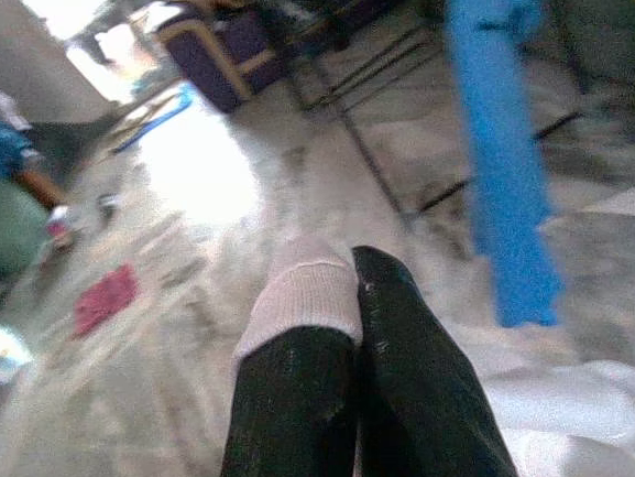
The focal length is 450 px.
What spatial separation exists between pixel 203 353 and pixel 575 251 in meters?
0.909

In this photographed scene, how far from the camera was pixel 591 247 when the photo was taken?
0.907 meters

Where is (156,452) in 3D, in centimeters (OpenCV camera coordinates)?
(-37.3, 49.5, 101.8)

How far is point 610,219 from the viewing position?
920 mm

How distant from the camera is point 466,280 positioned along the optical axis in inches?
37.90

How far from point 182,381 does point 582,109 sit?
121.5 centimetres

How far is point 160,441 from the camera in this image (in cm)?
103.3

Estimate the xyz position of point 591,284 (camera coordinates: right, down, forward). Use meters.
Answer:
(0.540, 0.091, 0.870)

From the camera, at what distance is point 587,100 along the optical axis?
43.67 inches

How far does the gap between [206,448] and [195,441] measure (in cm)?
3.9

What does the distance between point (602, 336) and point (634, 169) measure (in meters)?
0.398

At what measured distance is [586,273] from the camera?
885 millimetres

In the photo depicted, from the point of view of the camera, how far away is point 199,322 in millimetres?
1237

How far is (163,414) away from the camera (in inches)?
42.45

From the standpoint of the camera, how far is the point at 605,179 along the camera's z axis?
38.20 inches

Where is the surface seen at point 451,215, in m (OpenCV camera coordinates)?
(0.328, -0.057, 1.084)

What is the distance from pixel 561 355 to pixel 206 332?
0.848 m

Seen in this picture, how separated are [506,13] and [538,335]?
1.973ft
